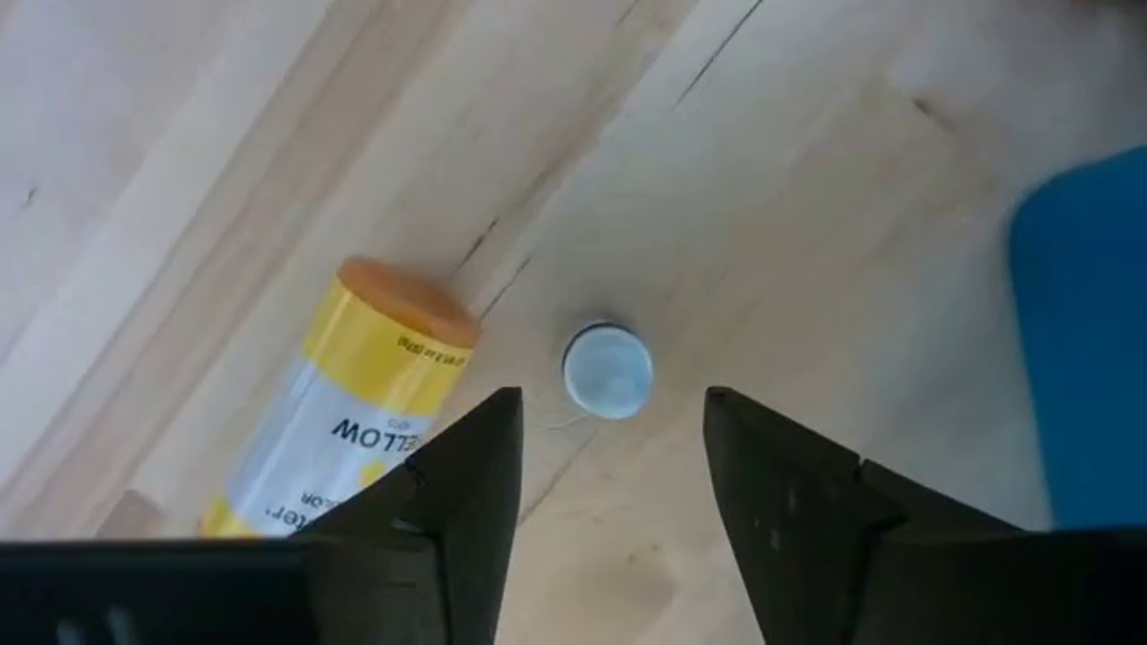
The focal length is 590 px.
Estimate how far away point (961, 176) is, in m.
0.143
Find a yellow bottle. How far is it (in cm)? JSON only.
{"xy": [350, 421], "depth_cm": 11.7}
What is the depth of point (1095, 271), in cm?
12.0
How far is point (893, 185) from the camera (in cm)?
14.4
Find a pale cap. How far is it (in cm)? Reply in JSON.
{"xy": [608, 369], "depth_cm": 12.9}
